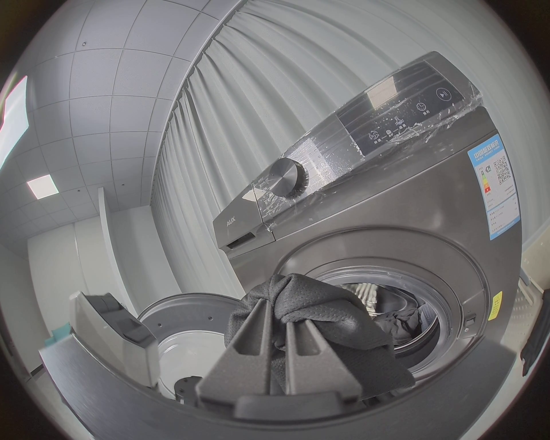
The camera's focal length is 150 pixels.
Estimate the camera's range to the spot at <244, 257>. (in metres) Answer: 0.354 metres
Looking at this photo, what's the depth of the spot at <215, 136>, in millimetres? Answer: 1092 millimetres
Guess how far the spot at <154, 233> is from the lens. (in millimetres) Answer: 3252 millimetres
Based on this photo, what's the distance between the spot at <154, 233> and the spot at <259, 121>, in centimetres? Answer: 404.1 centimetres
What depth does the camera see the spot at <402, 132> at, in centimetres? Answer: 11.5 centimetres
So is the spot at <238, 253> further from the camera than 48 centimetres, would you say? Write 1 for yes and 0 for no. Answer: 0
